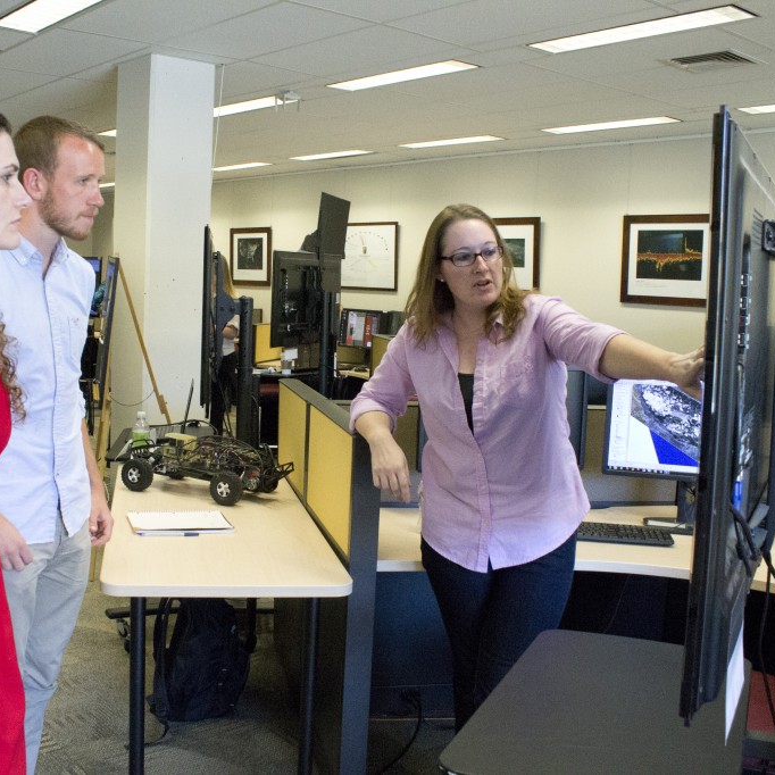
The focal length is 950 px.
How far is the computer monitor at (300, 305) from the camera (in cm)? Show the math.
Edge pixels: (298, 251), (296, 347)
Physical span ≈ 35.7 cm
Span in pixels = √((298 − 296)² + (347 − 251)²) = 96 px
Depth = focal length × physical span ÷ span in pixels = 950 × 35.7 ÷ 96 = 353.3 cm
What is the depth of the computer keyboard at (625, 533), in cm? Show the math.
Edge pixels: (576, 530), (673, 538)
Physical span ≈ 25.9 cm
Span in pixels = √((673 − 576)² + (538 − 530)²) = 97 px
Depth = focal length × physical span ÷ span in pixels = 950 × 25.9 ÷ 97 = 253.7 cm
